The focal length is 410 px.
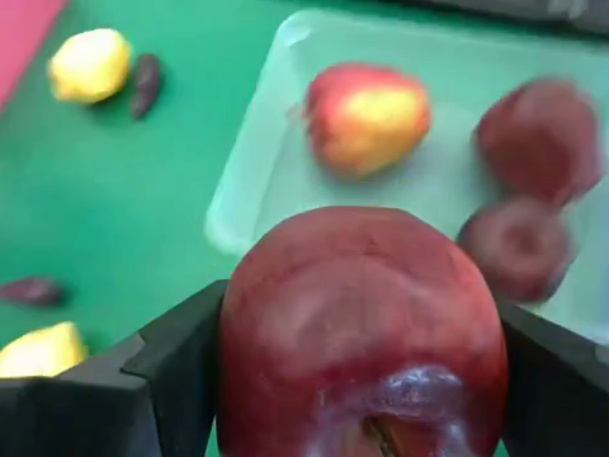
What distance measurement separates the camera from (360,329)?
7.3 centimetres

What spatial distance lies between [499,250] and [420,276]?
16.7 cm

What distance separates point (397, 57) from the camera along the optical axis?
31.2cm

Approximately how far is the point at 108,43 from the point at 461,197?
32.2 cm

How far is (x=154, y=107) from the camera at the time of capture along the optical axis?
0.377 meters

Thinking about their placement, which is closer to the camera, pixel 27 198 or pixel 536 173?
pixel 536 173

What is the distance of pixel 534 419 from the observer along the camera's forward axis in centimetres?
7.8

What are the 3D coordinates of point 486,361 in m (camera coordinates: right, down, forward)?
(0.034, 0.025, 0.076)

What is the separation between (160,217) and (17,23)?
244 mm

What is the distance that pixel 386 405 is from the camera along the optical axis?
7.3cm

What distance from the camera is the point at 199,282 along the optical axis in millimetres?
315

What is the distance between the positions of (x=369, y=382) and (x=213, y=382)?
0.114 feet

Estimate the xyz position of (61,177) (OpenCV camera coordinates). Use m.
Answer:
(-0.211, -0.045, 0.363)

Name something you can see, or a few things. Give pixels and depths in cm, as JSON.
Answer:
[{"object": "red apple", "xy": [362, 323], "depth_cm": 7.3}]

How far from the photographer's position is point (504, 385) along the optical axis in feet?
0.261

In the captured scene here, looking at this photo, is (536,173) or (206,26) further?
(206,26)

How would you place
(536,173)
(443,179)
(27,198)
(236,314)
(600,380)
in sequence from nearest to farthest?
(600,380), (236,314), (536,173), (443,179), (27,198)

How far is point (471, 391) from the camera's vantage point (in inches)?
2.95
